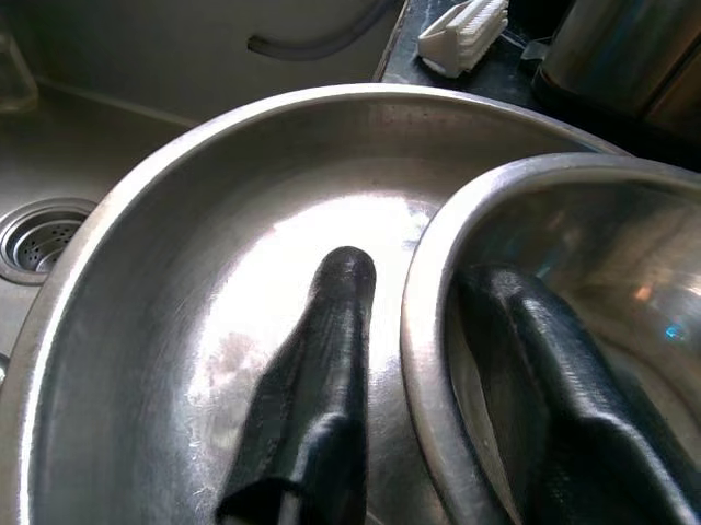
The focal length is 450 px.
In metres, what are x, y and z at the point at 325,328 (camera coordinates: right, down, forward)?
(-0.004, 0.012, 0.072)

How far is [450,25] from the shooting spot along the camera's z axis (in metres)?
0.217

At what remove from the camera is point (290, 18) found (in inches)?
15.62

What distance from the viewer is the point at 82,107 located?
51.6 cm

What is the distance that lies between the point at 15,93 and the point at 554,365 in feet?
2.038

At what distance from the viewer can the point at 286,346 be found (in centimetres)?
7.3

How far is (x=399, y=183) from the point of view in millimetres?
159

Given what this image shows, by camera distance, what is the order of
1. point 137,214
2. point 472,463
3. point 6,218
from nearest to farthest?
point 472,463
point 137,214
point 6,218

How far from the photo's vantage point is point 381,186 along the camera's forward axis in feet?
0.515

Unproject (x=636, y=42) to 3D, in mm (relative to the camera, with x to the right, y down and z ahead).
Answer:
(128, -95, 194)

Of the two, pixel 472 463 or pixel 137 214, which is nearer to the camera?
pixel 472 463

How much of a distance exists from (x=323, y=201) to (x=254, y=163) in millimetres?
28

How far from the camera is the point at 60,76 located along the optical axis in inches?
20.44

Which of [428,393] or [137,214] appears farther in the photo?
[137,214]

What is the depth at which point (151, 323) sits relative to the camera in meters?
0.105

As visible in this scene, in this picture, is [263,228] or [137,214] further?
[263,228]

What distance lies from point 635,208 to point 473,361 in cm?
6.7

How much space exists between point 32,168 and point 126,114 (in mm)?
121

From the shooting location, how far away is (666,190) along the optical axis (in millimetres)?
114

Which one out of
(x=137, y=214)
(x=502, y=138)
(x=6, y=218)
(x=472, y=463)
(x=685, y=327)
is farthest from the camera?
(x=6, y=218)

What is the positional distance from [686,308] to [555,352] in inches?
3.44

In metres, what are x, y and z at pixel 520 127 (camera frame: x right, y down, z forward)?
(0.062, -0.047, 0.158)
